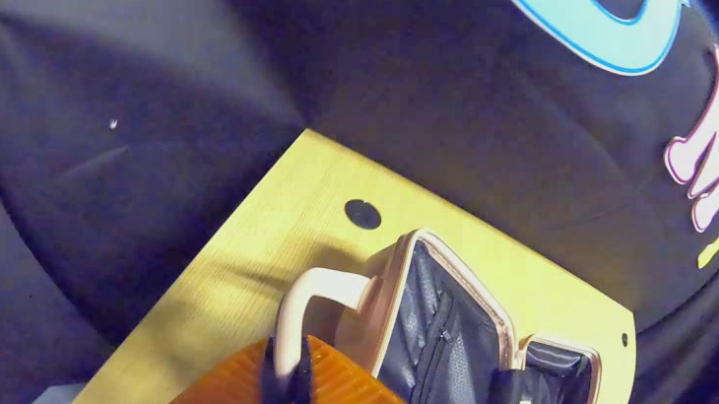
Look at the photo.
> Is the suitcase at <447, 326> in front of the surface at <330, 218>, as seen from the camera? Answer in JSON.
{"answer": true}
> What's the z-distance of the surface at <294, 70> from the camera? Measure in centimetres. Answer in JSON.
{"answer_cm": 36.1}
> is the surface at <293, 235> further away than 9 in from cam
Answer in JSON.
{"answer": true}
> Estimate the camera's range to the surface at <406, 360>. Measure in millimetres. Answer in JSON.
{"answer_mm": 239}
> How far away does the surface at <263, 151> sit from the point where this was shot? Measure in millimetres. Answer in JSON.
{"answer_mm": 484}
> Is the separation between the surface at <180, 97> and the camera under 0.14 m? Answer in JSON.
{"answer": false}
